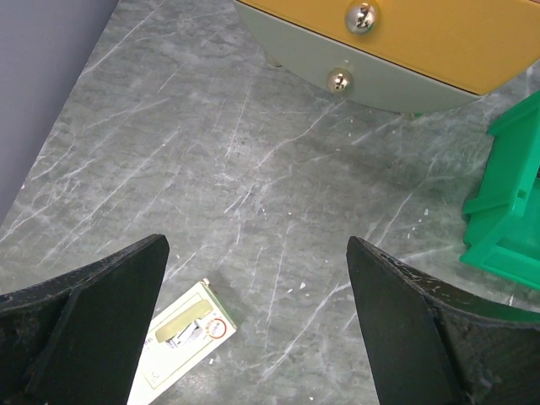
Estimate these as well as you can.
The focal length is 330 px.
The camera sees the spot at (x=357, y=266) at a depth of 14.4 cm.
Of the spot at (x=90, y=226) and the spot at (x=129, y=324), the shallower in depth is the spot at (x=129, y=324).
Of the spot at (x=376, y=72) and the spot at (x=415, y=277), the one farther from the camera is the spot at (x=376, y=72).
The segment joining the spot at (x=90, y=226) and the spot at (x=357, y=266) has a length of 29.4 cm.
